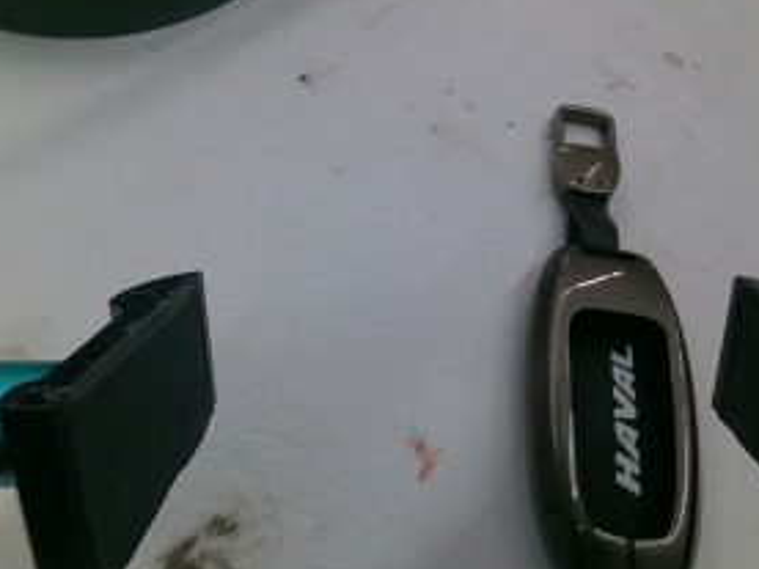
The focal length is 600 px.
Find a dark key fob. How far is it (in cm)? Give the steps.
Position in the image: (611, 424)
Opposite edges: (533, 357), (682, 350)
Span in the image = sqrt((682 - 533)^2 + (357 - 350)^2) = 149 px
True span ≈ 3.7 cm
Distance = focal length * true span / span in the image = 600 * 3.7 / 149 = 14.9 cm
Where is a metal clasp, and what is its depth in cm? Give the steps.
Position in the image: (584, 160)
Opposite edges: (556, 151), (617, 151)
Span in the image = 617 - 556 = 61 px
True span ≈ 2.1 cm
Distance = focal length * true span / span in the image = 600 * 2.1 / 61 = 20.7 cm
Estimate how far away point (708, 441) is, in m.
0.16
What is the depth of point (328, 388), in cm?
15.7
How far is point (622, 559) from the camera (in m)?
0.13
